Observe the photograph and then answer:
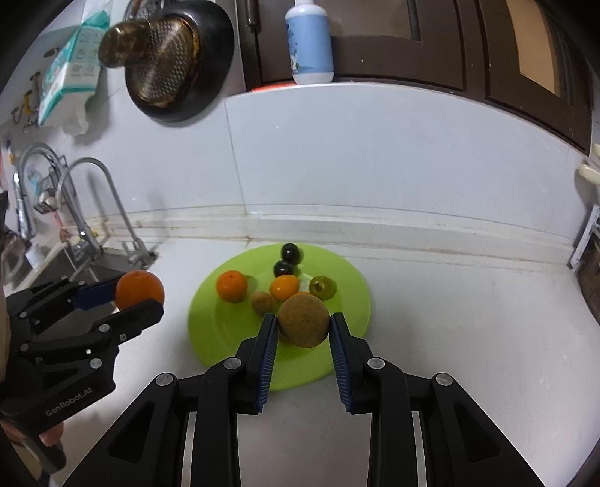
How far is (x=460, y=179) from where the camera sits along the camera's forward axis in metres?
0.264

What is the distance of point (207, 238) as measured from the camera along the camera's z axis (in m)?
0.420

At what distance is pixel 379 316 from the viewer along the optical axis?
25.3 centimetres

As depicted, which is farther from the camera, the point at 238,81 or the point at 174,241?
the point at 174,241

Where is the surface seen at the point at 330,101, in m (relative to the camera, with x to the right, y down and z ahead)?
(0.035, -0.199, 0.245)

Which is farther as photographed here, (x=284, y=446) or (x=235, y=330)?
(x=235, y=330)

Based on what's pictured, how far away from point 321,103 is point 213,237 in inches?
11.92

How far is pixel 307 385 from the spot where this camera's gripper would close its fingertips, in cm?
10.9

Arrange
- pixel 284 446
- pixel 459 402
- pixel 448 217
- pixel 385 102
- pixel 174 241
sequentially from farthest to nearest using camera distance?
1. pixel 174 241
2. pixel 448 217
3. pixel 385 102
4. pixel 284 446
5. pixel 459 402

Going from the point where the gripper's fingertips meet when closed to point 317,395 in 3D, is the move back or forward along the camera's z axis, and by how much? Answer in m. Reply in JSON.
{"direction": "forward", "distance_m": 0.059}

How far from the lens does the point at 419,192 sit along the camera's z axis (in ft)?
0.971

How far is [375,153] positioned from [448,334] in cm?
24.7

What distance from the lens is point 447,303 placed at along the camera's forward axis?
251 millimetres

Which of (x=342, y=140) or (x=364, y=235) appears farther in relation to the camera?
(x=364, y=235)

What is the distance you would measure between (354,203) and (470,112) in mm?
227

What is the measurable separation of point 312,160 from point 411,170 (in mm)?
141

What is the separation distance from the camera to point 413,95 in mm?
213

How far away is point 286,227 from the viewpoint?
0.370m

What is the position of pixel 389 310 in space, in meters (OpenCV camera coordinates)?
(0.102, 0.063, 0.257)

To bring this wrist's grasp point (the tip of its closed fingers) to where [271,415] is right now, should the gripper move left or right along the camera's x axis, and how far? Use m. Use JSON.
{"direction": "left", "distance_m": 0.030}

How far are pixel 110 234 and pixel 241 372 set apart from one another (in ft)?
2.296

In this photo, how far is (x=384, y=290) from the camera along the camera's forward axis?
0.928 ft

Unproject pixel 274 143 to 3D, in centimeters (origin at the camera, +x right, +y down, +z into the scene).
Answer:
(-4.1, -16.2, 29.8)

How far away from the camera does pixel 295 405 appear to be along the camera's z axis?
7.12 inches

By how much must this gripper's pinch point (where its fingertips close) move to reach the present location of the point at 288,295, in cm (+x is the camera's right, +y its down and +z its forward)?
(-1.8, 0.6, 13.3)

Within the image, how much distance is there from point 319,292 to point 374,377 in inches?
7.66

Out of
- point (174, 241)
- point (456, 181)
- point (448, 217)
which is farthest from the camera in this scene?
point (174, 241)
